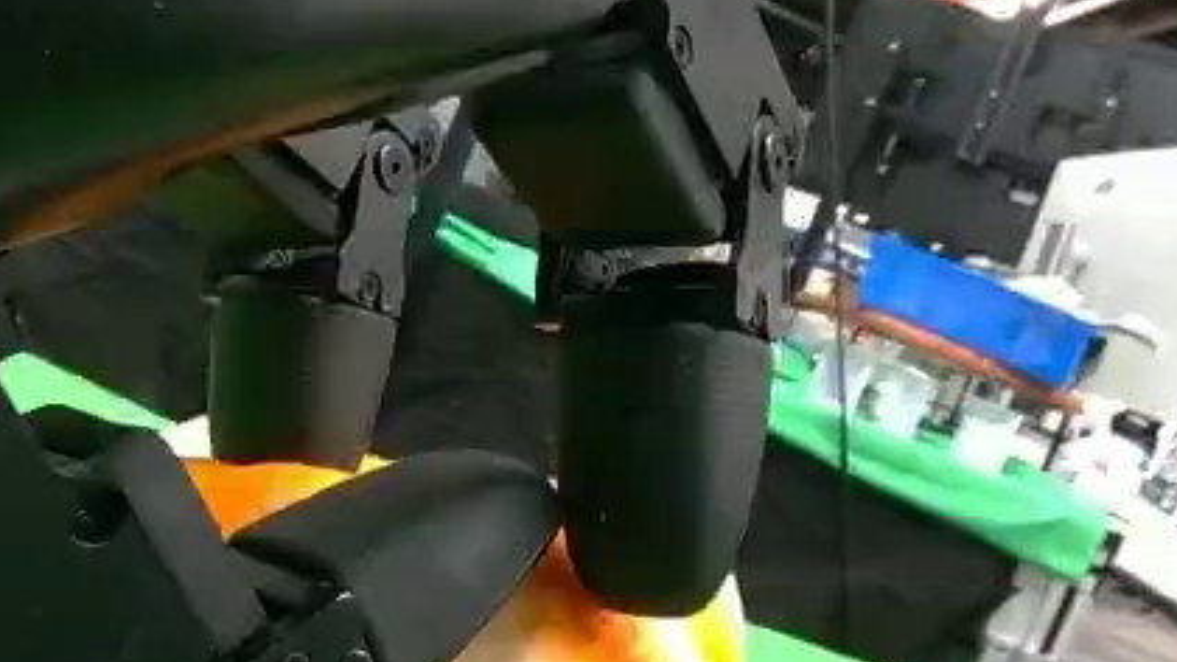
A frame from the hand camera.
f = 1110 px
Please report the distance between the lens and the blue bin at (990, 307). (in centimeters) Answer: 108.5 centimeters
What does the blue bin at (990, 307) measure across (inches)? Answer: 2.9 inches
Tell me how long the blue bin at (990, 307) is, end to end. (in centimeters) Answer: 23.8 centimeters
